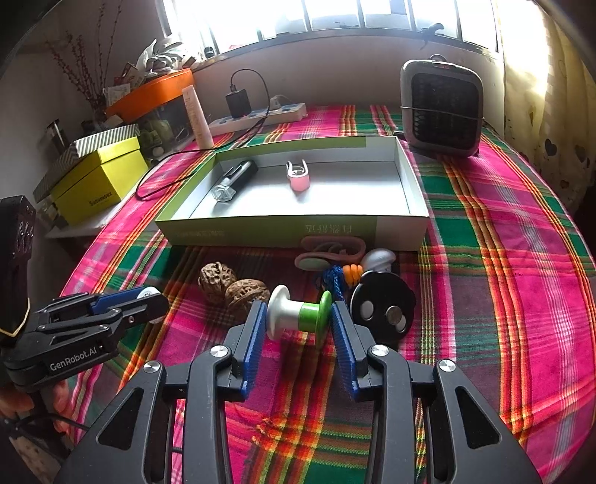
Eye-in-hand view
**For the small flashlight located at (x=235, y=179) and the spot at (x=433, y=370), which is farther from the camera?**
the small flashlight located at (x=235, y=179)

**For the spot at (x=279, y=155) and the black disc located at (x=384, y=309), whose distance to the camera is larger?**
the spot at (x=279, y=155)

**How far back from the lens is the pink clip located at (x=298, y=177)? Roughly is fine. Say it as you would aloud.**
twenty-three centimetres

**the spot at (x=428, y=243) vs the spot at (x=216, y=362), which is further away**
the spot at (x=428, y=243)

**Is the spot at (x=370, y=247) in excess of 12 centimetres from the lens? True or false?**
true

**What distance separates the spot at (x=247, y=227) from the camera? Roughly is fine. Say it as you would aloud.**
eighteen centimetres

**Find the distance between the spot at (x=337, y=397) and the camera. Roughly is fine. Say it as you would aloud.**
eleven centimetres

